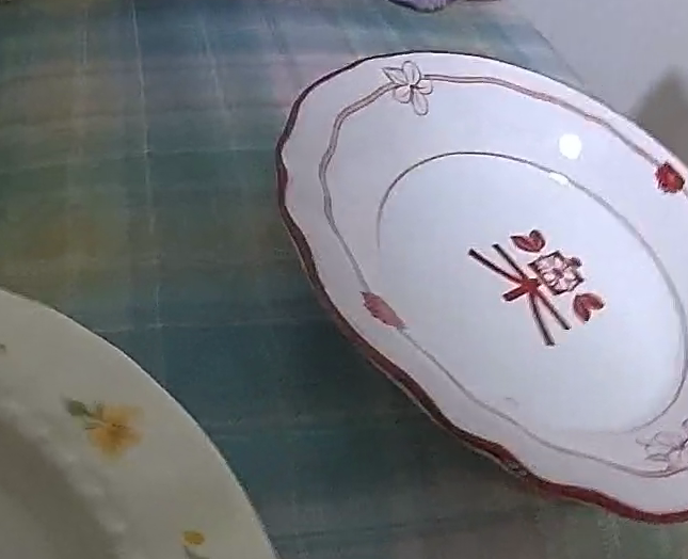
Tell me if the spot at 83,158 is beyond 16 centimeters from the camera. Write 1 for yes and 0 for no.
1

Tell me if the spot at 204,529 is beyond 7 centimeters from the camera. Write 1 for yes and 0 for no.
1

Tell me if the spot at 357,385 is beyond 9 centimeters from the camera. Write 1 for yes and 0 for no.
1

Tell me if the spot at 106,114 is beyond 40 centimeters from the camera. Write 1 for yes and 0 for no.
0

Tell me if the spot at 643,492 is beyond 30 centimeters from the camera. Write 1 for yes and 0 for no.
0

